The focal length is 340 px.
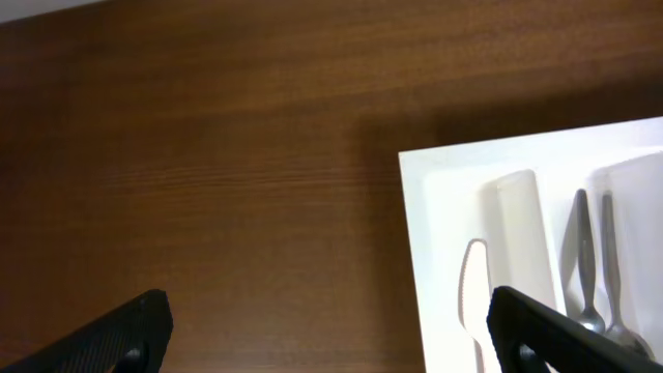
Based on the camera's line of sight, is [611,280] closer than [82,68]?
Yes

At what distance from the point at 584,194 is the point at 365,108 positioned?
19.5cm

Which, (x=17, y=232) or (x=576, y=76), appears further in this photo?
(x=17, y=232)

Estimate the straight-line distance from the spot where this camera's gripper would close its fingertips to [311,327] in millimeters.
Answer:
230

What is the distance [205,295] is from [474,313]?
0.811ft

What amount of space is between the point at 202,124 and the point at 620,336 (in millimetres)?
405

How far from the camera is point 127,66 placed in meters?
0.366

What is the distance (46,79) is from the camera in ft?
1.270

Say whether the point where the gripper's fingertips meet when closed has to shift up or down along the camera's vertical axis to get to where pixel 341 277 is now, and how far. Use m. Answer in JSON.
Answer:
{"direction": "down", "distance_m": 0.047}

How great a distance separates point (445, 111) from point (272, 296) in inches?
9.06

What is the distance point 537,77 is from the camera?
0.282 m

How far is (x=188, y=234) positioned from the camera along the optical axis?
33.6cm

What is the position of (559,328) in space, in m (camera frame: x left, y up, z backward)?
(-0.046, -0.029, -0.068)

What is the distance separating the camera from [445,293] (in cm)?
28.2

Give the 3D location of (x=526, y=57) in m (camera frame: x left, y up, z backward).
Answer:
(-0.166, 0.111, -0.285)

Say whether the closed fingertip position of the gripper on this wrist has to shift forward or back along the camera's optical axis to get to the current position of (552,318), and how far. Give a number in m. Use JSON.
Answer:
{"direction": "back", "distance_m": 0.024}

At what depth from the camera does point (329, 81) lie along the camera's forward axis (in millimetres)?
319

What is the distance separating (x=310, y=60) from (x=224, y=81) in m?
0.091

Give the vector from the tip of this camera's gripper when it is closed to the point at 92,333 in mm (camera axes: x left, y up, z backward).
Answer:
(48, 4, 28)

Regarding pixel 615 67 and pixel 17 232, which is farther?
pixel 17 232

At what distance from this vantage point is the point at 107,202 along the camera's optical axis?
14.09 inches

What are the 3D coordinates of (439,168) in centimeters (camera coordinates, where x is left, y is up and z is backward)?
(-7.9, 1.4, -25.0)

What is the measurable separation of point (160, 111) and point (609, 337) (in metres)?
0.453

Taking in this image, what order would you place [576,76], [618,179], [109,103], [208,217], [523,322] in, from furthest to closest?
[109,103] → [208,217] → [576,76] → [618,179] → [523,322]

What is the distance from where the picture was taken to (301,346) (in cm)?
30.4

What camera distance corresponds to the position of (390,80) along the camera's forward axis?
30.8 centimetres

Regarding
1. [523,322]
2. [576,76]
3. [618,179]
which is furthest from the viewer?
[576,76]
